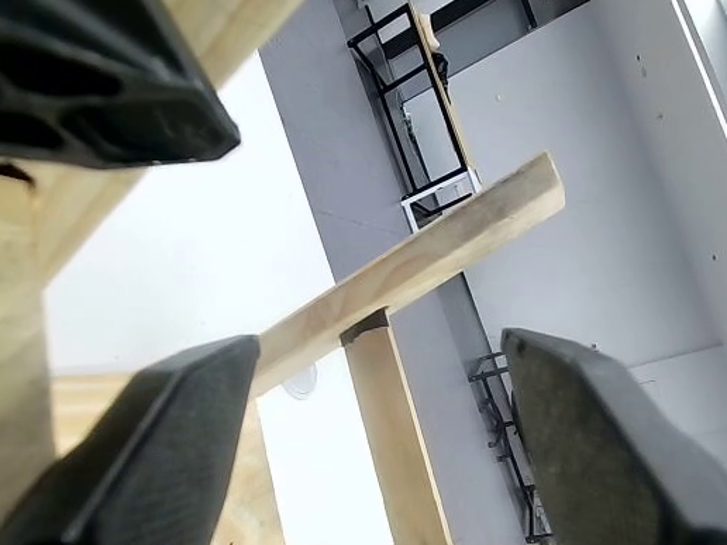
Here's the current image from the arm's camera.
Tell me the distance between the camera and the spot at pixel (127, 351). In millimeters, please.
Roughly 232 mm from the viewpoint.

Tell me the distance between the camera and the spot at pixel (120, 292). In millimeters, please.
Roughly 241 mm from the viewpoint.

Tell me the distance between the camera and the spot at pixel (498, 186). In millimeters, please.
Roughly 145 mm from the viewpoint.

